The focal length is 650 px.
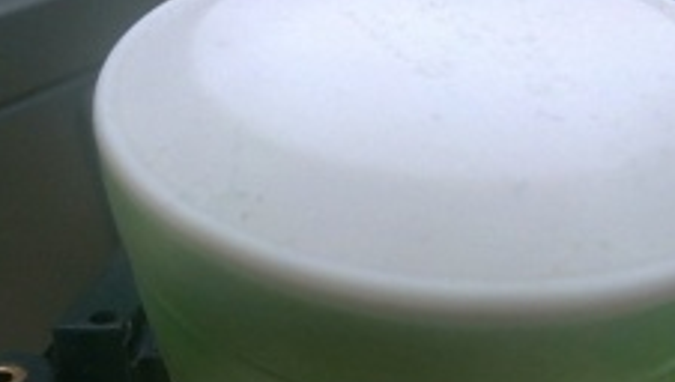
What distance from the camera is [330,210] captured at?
54 millimetres

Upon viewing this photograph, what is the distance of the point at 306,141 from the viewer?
2.38 inches

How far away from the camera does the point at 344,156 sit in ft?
0.193

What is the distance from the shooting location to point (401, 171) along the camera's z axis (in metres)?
0.057

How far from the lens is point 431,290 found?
0.048 meters

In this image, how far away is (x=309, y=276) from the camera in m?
0.050

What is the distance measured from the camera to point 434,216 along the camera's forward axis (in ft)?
0.175
